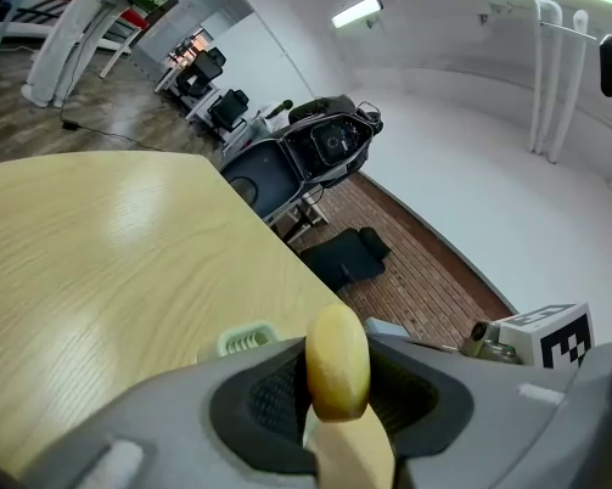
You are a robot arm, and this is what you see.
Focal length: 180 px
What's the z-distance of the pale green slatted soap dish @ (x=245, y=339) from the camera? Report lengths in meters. 0.17 m
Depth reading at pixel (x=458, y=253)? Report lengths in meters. 1.05 m
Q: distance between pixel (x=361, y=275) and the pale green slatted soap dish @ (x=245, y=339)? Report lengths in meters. 1.27 m
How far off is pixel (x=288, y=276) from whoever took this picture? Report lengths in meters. 0.39 m
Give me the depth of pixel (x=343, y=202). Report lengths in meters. 2.11 m
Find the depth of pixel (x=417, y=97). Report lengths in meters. 2.02 m
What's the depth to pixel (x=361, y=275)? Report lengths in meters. 1.33 m
